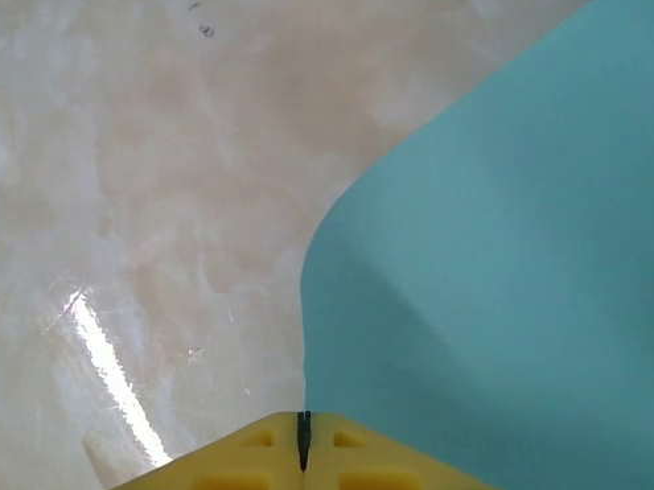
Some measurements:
(1) Find the depth of the surface at (237, 32). [meters]
Solution: 0.154 m
(2) How far is the surface at (419, 407) from me, looking through this camera (meters)?
Solution: 0.124 m
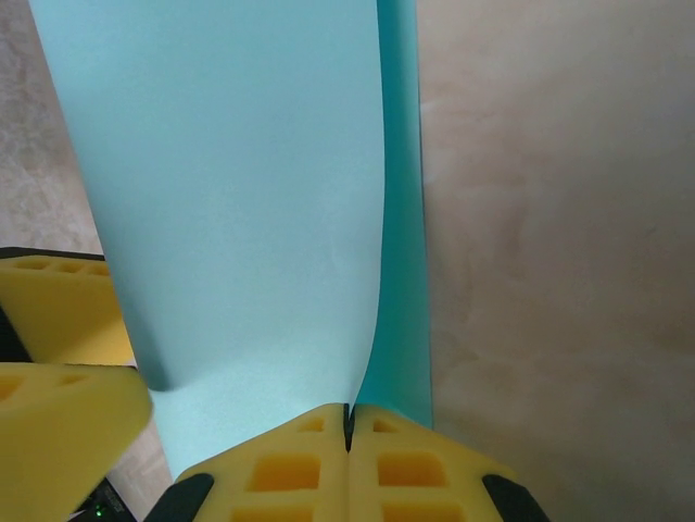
(3) Find the depth of the surface at (342, 420). [meters]
Solution: 0.082 m
(4) How far is the surface at (383, 56) from me, looking through this camera (meters)?
Solution: 0.077 m
